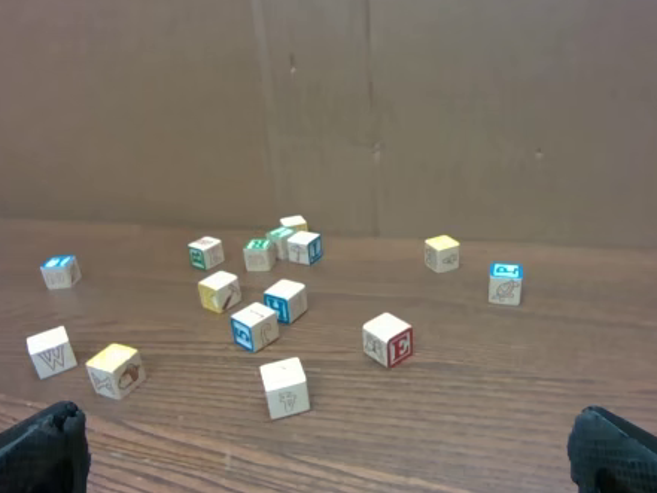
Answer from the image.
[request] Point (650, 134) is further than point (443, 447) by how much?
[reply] The depth gap between point (443, 447) and the farther point (650, 134) is 189 millimeters.
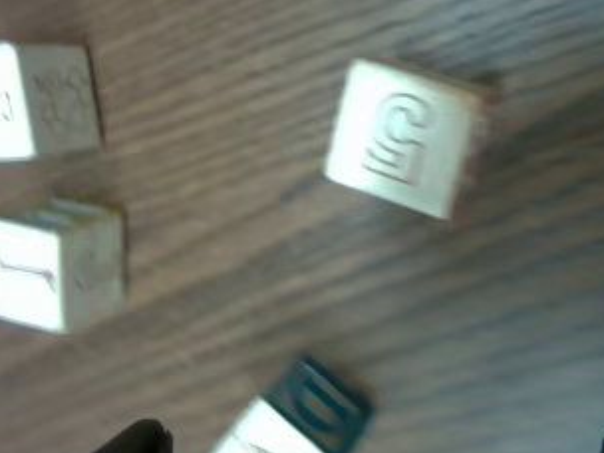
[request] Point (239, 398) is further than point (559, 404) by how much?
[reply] The depth gap between point (559, 404) and the farther point (239, 398) is 46 millimeters.
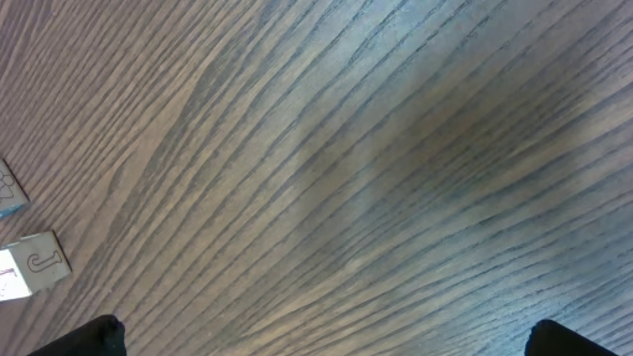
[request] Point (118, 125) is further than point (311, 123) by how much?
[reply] The depth gap between point (311, 123) and the farther point (118, 125) is 34 millimeters.
